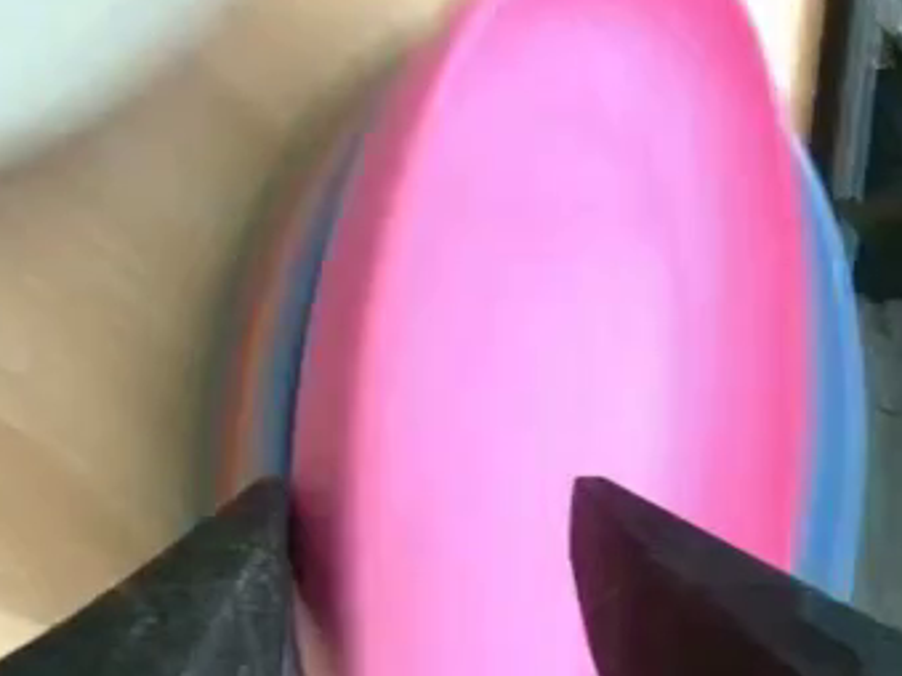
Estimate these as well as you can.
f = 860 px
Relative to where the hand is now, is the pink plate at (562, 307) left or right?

Right for the pink plate at (562, 307).

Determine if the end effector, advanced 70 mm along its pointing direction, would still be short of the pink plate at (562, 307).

yes

